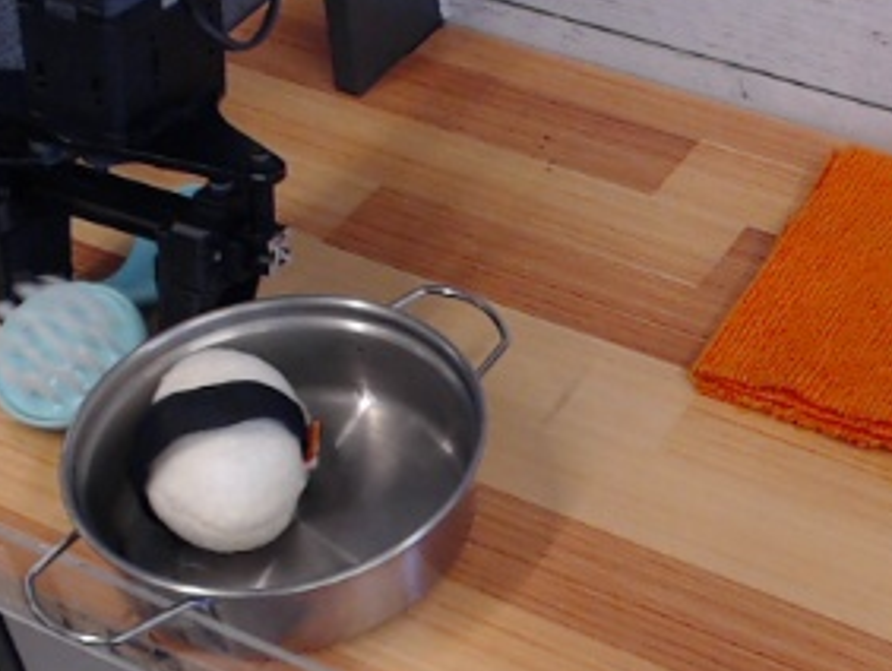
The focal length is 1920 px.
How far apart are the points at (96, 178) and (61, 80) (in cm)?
3.3
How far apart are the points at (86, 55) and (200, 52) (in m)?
0.037
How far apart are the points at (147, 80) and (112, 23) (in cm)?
2.2
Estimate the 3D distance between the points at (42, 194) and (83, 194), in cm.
1.4
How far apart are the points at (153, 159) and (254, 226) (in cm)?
2.9
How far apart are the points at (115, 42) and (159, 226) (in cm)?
5.0
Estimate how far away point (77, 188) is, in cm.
49.3
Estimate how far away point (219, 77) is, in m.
0.502
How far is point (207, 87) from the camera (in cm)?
49.8
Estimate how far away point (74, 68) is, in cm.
46.4
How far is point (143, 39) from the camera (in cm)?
46.8
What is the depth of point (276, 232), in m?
0.483
